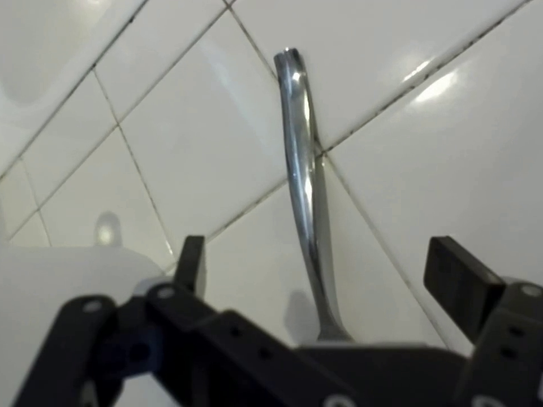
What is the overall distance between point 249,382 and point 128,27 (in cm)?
27.5

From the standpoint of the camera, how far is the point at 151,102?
0.884ft

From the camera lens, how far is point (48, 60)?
33.1 cm

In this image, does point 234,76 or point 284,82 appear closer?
point 284,82

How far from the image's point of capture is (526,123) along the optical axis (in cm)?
17.0

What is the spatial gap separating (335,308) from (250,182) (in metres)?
0.080

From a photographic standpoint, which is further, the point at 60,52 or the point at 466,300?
the point at 60,52

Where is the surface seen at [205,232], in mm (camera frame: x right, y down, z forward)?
(-39, 17, 242)

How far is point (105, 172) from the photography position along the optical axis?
11.36 inches

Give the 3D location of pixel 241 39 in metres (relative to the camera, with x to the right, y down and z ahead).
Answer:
(-0.017, -0.093, 0.236)

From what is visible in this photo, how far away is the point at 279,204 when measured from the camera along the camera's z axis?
21.9 cm

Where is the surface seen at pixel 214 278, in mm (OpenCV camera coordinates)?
(-33, 44, 237)

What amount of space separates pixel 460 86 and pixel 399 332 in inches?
4.29

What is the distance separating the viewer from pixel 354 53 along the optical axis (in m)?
0.204

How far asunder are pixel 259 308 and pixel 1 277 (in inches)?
5.02

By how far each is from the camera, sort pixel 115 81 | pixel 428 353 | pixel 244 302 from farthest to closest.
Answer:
pixel 115 81, pixel 244 302, pixel 428 353

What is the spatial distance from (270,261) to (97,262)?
0.339 ft

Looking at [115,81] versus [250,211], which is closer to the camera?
[250,211]

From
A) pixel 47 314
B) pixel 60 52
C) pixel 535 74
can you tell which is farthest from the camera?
pixel 60 52

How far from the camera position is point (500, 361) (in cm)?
8.5

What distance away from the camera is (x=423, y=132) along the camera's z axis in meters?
0.187

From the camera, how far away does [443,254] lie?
0.498ft

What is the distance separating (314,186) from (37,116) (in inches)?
10.28
